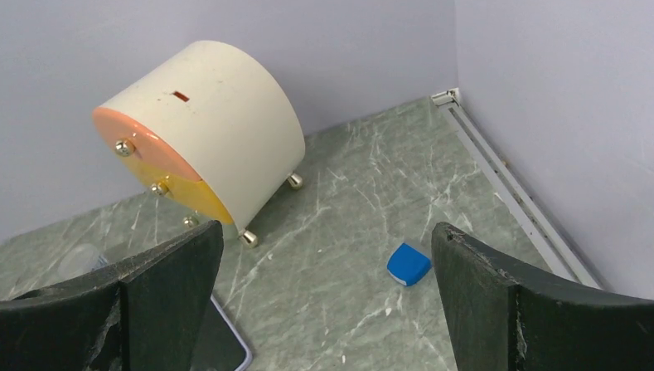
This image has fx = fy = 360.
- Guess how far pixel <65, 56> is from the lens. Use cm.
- Its depth is about 54.6 centimeters.
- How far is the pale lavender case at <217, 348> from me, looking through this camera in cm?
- Roughly 45.1 centimeters from the viewpoint.
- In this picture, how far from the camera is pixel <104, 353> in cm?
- Somewhere near 7.8 centimeters.
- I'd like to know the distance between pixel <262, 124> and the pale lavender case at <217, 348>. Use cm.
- approx 28.6 centimeters
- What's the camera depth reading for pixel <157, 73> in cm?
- I'd estimate 46.5 centimeters.
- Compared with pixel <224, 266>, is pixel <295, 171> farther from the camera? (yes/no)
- yes
